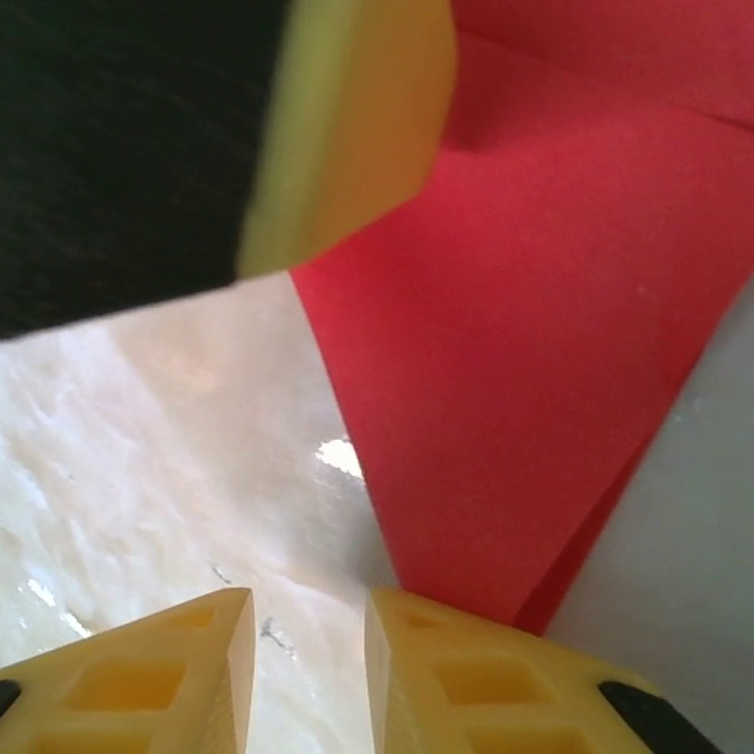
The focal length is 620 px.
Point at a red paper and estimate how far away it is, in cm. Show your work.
Position in the image: (516, 325)
Edge pixels: (379, 516), (632, 98)
Size in the image = √((632 − 379)² + (516 − 98)²) = 489 px
Physical size ≈ 6.5 cm
Distance from the camera = focal length × physical size / size in the image = 620 × 6.5 / 489 = 8.2 cm
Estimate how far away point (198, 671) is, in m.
0.066
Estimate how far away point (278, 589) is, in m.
0.114
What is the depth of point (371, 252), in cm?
9.1
